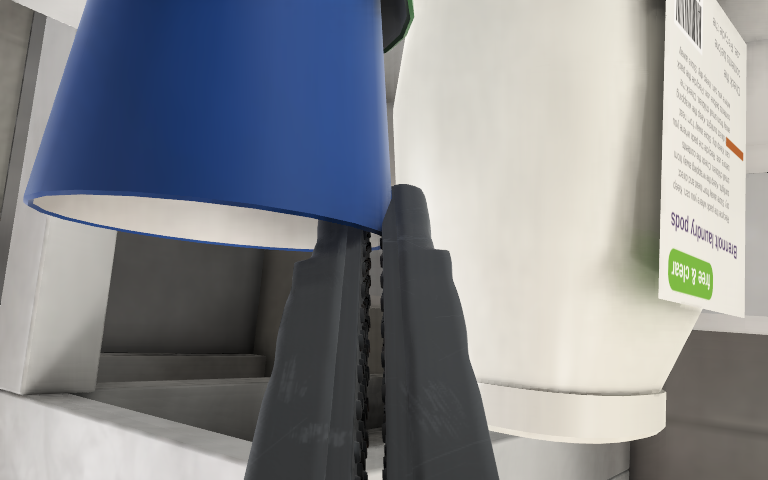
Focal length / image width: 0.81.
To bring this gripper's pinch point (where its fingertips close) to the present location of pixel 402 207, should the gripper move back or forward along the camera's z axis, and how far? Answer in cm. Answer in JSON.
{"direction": "back", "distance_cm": 1.9}

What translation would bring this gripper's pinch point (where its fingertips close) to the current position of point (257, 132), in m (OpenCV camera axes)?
(-0.023, -0.015, -0.045)

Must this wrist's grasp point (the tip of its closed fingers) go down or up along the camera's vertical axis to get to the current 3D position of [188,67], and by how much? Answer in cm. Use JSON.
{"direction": "up", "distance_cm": 2.8}

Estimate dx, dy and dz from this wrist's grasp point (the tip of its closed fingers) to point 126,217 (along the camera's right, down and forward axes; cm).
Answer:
(-7.4, 0.0, 1.7)

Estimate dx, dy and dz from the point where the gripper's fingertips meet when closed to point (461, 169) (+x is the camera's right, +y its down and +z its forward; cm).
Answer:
(3.6, -2.4, 10.2)

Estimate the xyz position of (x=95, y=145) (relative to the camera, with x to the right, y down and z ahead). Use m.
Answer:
(-0.056, -0.018, 0.122)

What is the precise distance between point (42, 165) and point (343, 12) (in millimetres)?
73

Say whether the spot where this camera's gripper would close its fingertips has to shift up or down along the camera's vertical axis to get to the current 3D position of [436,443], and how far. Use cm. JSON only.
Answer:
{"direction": "down", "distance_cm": 3.3}

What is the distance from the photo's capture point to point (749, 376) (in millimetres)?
677

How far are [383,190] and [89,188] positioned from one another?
0.063 meters

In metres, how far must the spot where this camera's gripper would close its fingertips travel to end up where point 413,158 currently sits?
0.129

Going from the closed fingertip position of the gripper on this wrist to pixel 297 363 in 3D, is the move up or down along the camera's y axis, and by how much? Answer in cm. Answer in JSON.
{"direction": "down", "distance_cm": 2.7}

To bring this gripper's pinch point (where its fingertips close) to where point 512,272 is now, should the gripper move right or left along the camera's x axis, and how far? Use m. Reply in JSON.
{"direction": "right", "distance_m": 0.056}

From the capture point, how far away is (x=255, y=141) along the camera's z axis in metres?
0.123

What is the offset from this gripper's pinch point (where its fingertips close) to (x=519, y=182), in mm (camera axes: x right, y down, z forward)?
(57, -17, 86)

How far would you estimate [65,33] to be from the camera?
0.519m

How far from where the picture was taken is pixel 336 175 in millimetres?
132

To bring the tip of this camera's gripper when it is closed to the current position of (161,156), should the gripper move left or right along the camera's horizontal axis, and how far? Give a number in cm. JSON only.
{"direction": "left", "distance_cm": 4.0}

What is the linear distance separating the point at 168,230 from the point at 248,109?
3.36 inches

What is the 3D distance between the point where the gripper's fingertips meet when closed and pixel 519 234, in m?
0.103
